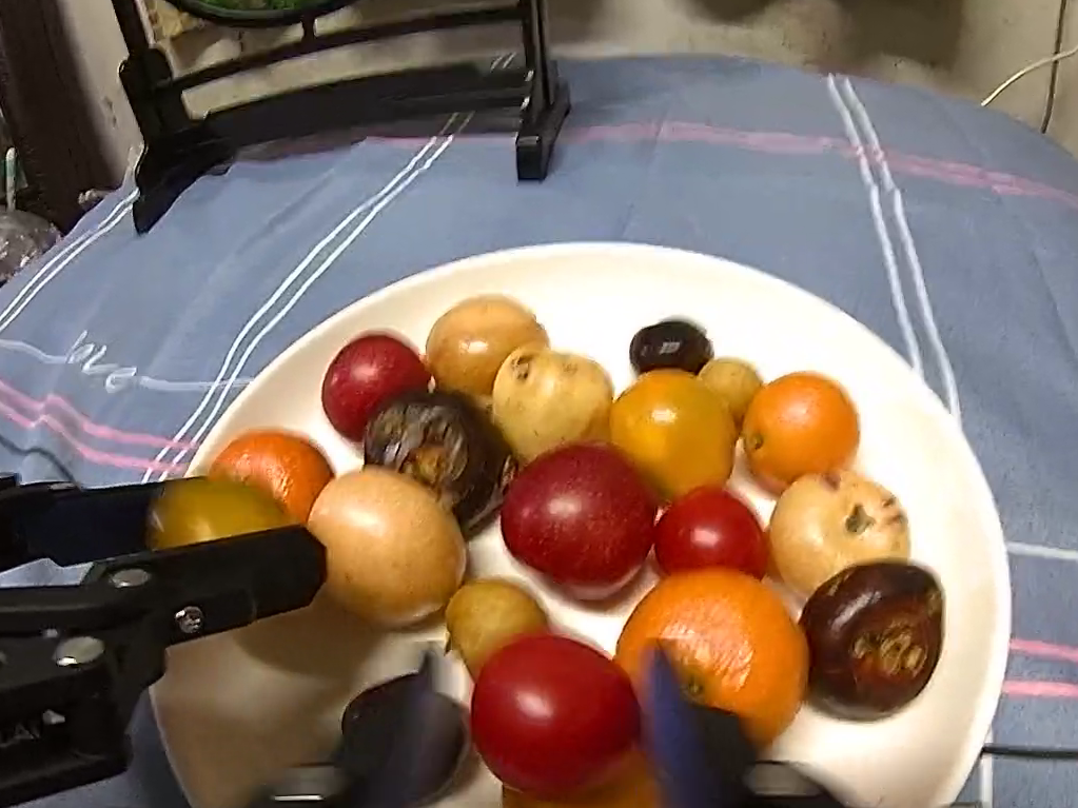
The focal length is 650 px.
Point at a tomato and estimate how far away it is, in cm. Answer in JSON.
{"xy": [708, 527], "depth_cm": 16.7}
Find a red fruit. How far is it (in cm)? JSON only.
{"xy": [555, 712], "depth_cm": 10.0}
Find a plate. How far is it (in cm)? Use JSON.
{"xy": [246, 703], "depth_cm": 16.7}
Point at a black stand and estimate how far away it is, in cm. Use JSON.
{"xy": [187, 146], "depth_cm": 45.1}
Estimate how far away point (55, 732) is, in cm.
6.5
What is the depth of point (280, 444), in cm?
18.6
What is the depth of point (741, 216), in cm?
30.6
